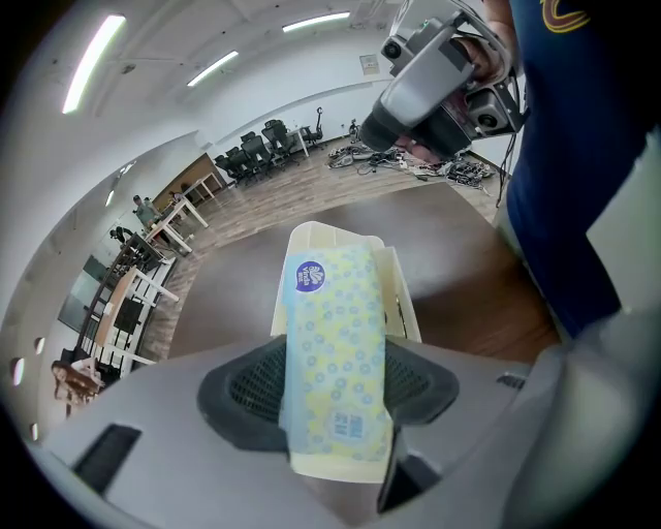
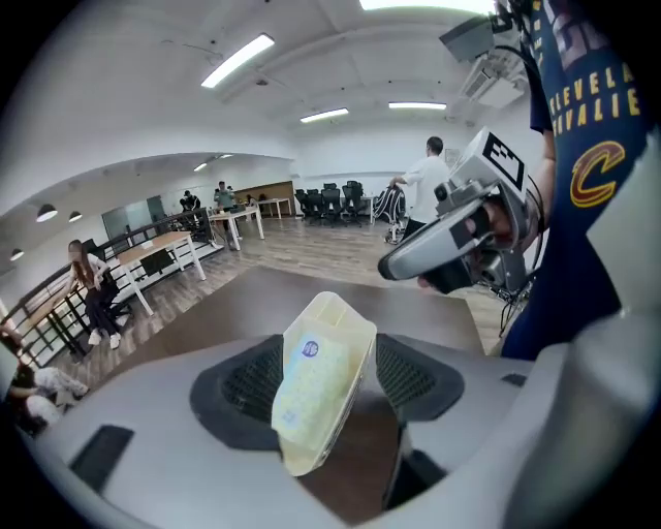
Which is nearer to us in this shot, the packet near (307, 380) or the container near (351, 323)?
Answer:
It's the packet.
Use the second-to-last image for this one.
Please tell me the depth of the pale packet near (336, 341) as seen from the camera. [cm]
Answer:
8 cm or so.
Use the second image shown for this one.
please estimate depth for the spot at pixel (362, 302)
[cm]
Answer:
About 41 cm.
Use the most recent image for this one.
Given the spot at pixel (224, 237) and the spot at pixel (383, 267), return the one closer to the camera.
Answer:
The spot at pixel (383, 267) sits closer.
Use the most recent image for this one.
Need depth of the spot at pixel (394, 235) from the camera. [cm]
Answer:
About 290 cm from the camera.
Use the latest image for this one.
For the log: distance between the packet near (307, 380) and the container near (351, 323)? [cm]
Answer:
About 14 cm, straight-line.
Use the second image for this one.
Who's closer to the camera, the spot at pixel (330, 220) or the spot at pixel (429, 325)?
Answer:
It looks like the spot at pixel (429, 325) is nearer.
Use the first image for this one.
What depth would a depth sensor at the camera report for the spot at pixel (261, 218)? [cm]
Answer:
Depth: 211 cm.
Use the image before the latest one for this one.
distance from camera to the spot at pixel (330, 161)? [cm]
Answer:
About 272 cm from the camera.
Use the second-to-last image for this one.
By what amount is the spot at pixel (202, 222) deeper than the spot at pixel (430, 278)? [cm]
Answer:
Just about 236 cm.
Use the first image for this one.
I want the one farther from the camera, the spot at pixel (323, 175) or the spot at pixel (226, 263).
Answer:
Farther: the spot at pixel (323, 175)
